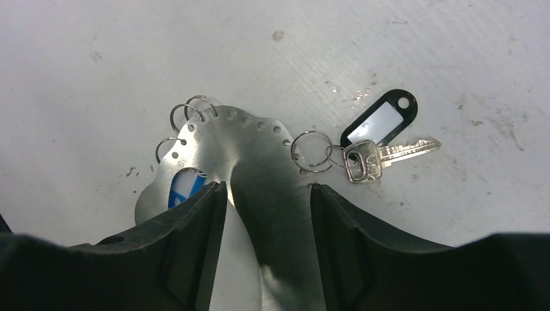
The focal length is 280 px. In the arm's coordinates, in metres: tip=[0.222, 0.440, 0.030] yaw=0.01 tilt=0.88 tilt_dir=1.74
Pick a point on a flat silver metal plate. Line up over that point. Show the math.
Flat silver metal plate: pixel (250, 139)
Spot straight below the gripper: (274, 185)
Error right in the image: about -0.015 m
Error up in the image: about 0.027 m
Image right, in the arm's axes = (cos(yaw), sin(yaw)) = (cos(0.01), sin(0.01)) = (1.000, 0.010)
Image up, in the arm's axes = (-sin(yaw), cos(yaw)) = (-0.010, 1.000)
Move = error right * image right + error up * image up = -0.015 * (1.000, 0.010) + 0.027 * (-0.010, 1.000) = (-0.015, 0.027) m
Goal = tip + move = (0.222, 0.440) + (-0.015, 0.027) = (0.207, 0.467) m
Length of the move = sqrt((-0.015)^2 + 0.027^2) = 0.031 m
Lined up already (within 0.02 m)? 0.031 >= 0.02, so no
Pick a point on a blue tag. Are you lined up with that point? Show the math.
Blue tag: pixel (185, 185)
Spot straight below the gripper: (274, 185)
Error right in the image: about -0.055 m
Error up in the image: about -0.001 m
Image right, in the arm's axes = (cos(yaw), sin(yaw)) = (cos(0.01), sin(0.01)) = (1.000, 0.010)
Image up, in the arm's axes = (-sin(yaw), cos(yaw)) = (-0.010, 1.000)
Move = error right * image right + error up * image up = -0.055 * (1.000, 0.010) + (-0.001) * (-0.010, 1.000) = (-0.055, -0.002) m
Goal = tip + move = (0.222, 0.440) + (-0.055, -0.002) = (0.167, 0.438) m
Length of the move = sqrt((-0.055)^2 + (-0.002)^2) = 0.055 m
Lined up (within 0.02 m)? 0.055 >= 0.02, so no
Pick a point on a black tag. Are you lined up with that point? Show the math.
Black tag: pixel (379, 121)
Spot straight below the gripper: (274, 185)
Error right in the image: about 0.060 m
Error up in the image: about 0.036 m
Image right, in the arm's axes = (cos(yaw), sin(yaw)) = (cos(0.01), sin(0.01)) = (1.000, 0.010)
Image up, in the arm's axes = (-sin(yaw), cos(yaw)) = (-0.010, 1.000)
Move = error right * image right + error up * image up = 0.060 * (1.000, 0.010) + 0.036 * (-0.010, 1.000) = (0.060, 0.037) m
Goal = tip + move = (0.222, 0.440) + (0.060, 0.037) = (0.282, 0.477) m
Length of the move = sqrt(0.060^2 + 0.037^2) = 0.070 m
Lined up (within 0.02 m)? 0.070 >= 0.02, so no
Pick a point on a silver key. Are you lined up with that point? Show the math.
Silver key: pixel (382, 154)
Spot straight below the gripper: (274, 185)
Error right in the image: about 0.062 m
Error up in the image: about 0.018 m
Image right, in the arm's axes = (cos(yaw), sin(yaw)) = (cos(0.01), sin(0.01)) = (1.000, 0.010)
Image up, in the arm's axes = (-sin(yaw), cos(yaw)) = (-0.010, 1.000)
Move = error right * image right + error up * image up = 0.062 * (1.000, 0.010) + 0.018 * (-0.010, 1.000) = (0.062, 0.019) m
Goal = tip + move = (0.222, 0.440) + (0.062, 0.019) = (0.284, 0.459) m
Length of the move = sqrt(0.062^2 + 0.019^2) = 0.065 m
Lined up (within 0.02 m)? 0.065 >= 0.02, so no
